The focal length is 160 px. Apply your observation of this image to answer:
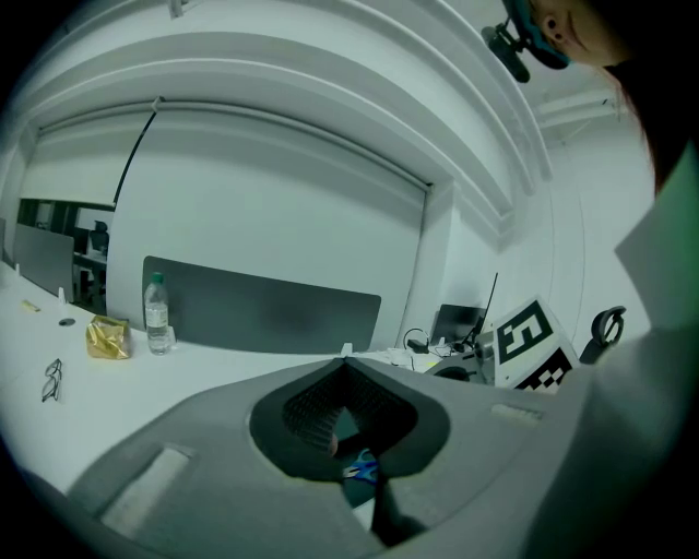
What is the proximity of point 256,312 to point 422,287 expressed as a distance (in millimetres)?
927

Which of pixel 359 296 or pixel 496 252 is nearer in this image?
pixel 359 296

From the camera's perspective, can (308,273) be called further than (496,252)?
No

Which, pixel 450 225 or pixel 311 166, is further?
pixel 450 225

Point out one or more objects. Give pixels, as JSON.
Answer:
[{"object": "scissors", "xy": [362, 468]}]

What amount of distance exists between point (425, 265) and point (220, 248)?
1134 mm

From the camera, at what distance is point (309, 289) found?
520 mm

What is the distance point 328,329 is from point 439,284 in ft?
2.318

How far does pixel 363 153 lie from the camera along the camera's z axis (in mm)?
816

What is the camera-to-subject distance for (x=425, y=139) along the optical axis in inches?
31.05

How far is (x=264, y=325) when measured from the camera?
1.573ft

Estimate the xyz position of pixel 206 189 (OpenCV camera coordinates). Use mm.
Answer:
(-636, -400, 557)

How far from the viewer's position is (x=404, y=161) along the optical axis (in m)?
0.875

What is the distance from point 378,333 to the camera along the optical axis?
1.009 m

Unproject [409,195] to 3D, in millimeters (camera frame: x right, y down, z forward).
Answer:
(410, -548, 1002)

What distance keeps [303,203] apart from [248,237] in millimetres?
302

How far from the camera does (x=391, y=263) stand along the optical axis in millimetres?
990

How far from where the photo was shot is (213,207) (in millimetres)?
585
